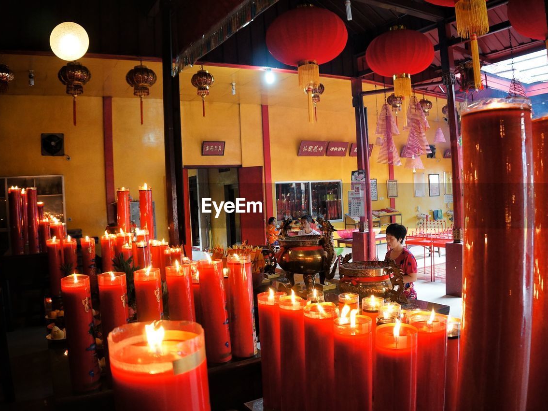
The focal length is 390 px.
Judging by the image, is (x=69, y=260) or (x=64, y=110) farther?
(x=64, y=110)

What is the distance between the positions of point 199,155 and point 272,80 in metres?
2.16

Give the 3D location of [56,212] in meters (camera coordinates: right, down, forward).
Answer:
(-3.50, 0.11, 6.39)

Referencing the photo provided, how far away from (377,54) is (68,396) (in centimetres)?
299

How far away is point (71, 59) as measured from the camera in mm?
2745

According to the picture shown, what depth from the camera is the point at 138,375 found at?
1.51 feet

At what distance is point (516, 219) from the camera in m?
0.44

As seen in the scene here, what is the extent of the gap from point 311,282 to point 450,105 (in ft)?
12.3

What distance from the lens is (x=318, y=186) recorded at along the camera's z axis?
29.3 ft

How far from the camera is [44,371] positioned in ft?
10.1

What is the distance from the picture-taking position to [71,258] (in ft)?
7.25

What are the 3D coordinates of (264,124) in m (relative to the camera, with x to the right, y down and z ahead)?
(-0.19, -1.65, 8.10)

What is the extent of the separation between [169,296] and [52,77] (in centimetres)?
547

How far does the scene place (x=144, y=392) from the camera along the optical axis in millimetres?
459

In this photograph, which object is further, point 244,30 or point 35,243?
point 244,30

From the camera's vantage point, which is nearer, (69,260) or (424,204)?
(69,260)

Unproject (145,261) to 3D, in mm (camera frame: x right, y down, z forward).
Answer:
(-566, 245, 1747)

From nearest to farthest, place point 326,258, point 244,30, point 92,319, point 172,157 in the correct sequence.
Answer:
1. point 92,319
2. point 326,258
3. point 172,157
4. point 244,30

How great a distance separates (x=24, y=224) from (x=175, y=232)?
6.11 ft

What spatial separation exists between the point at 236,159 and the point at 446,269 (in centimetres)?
453

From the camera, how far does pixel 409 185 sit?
35.3 ft

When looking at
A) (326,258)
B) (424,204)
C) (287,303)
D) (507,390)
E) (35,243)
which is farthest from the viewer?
(424,204)

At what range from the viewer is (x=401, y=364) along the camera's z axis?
0.63 metres
